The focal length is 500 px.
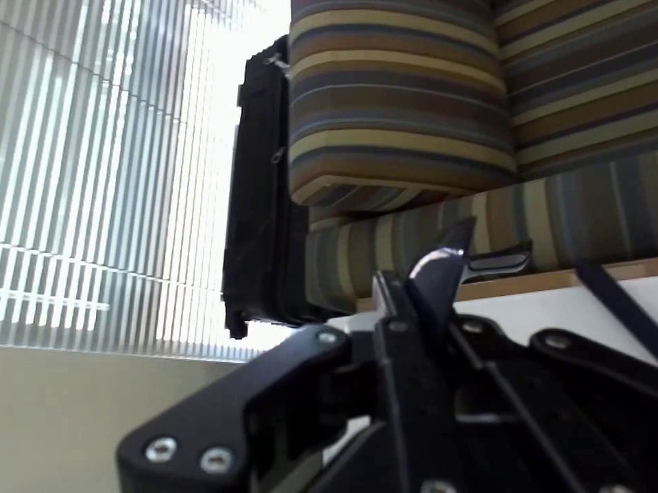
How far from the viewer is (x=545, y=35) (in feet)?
2.917

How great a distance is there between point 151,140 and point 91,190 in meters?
0.188

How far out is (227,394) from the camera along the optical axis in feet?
0.319

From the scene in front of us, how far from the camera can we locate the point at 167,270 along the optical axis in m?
1.079

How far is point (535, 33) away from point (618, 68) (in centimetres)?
16.3

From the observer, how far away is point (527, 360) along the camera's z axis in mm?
106

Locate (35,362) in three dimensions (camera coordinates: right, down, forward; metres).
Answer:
(-0.454, 0.180, 0.770)

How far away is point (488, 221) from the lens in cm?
64.3

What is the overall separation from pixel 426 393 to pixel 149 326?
3.331 feet

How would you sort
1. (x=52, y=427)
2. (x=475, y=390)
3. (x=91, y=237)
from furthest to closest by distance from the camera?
(x=91, y=237), (x=52, y=427), (x=475, y=390)

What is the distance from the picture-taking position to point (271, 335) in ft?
4.315

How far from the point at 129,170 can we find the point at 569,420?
3.515 feet

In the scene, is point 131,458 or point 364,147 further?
point 364,147

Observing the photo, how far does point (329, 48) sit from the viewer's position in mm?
758

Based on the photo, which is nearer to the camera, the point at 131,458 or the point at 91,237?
the point at 131,458

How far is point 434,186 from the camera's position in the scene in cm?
74.1

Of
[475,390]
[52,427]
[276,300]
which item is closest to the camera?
[475,390]

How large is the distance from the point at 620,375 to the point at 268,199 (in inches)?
41.82

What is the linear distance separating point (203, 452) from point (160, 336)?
1024 millimetres

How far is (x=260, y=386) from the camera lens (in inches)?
3.93

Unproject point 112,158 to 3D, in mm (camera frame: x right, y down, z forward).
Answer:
(-439, -179, 1014)

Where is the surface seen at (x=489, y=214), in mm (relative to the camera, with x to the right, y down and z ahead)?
(203, -41, 644)

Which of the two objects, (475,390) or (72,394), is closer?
(475,390)
